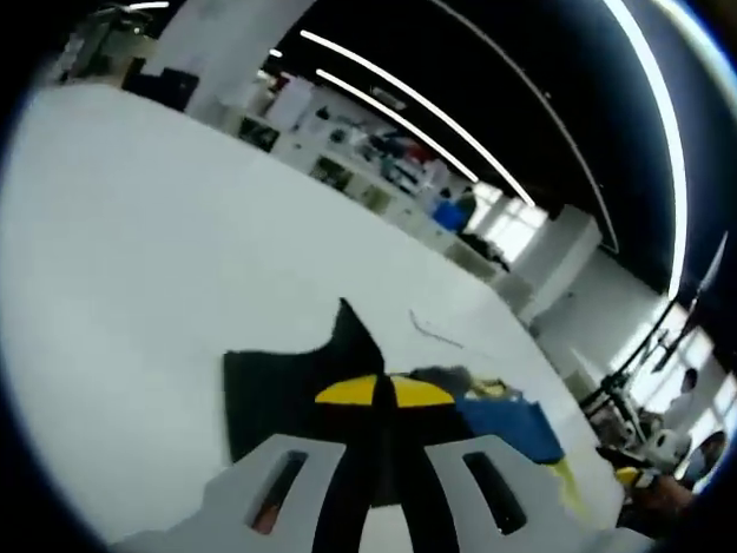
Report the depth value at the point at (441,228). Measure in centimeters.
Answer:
Roughly 233.0 cm from the viewpoint.
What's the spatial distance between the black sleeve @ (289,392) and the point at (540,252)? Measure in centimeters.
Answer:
465.6 cm or so.
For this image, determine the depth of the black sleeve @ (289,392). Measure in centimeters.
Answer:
17.4 cm from the camera.
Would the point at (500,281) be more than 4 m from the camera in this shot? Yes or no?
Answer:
No
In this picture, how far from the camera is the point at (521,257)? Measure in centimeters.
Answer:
Maybe 397.9 cm.
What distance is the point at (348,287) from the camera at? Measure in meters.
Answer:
Roughly 0.372 m.
